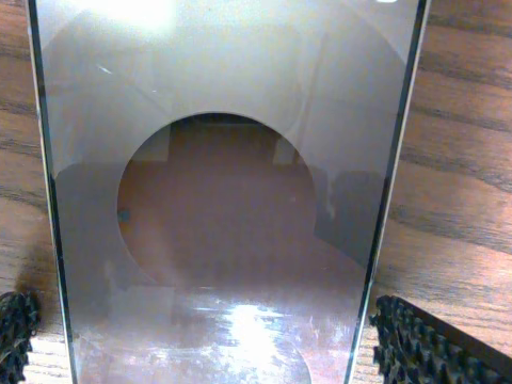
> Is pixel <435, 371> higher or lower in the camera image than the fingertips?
Pixel <435, 371> is lower in the camera image.
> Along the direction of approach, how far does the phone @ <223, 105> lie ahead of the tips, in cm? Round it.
The forward distance from the fingertips along the gripper's axis to the phone @ <223, 105> is 1 cm.
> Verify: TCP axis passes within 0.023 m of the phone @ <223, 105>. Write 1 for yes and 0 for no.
0
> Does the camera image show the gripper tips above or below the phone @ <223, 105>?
The gripper tips appear below the phone @ <223, 105> in the camera image.
